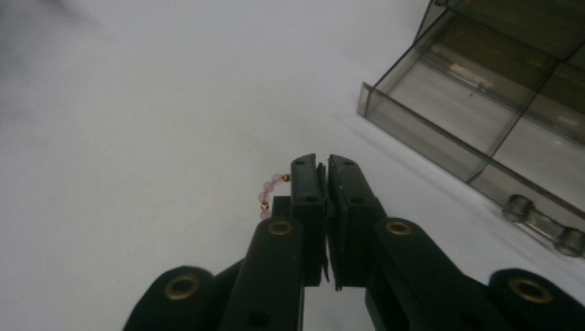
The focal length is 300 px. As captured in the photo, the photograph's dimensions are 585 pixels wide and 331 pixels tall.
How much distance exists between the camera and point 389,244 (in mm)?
65

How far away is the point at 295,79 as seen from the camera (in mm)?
216

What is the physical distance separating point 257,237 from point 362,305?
0.103m

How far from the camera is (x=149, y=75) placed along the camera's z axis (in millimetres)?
226

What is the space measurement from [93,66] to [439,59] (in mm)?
261

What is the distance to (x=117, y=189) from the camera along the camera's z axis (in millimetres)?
183

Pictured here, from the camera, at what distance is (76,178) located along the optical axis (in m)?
0.188

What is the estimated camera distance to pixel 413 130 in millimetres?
170

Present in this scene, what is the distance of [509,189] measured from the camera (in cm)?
15.0

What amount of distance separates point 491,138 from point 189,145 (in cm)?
19.0

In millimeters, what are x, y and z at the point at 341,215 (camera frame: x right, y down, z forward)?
(13, 13, 77)

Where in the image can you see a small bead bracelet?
(268, 189)

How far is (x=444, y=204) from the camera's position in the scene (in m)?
0.168

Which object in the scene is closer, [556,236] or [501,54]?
[556,236]

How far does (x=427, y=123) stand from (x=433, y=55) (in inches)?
3.34

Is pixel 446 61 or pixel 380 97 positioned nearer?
pixel 380 97

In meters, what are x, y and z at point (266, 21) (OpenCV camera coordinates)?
(-0.021, -0.119, 0.247)

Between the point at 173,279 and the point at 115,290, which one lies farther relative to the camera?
the point at 115,290
